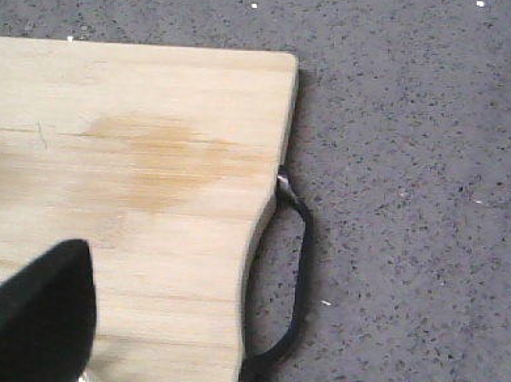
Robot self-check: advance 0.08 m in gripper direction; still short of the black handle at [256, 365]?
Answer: yep
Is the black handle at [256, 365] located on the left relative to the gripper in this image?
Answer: yep
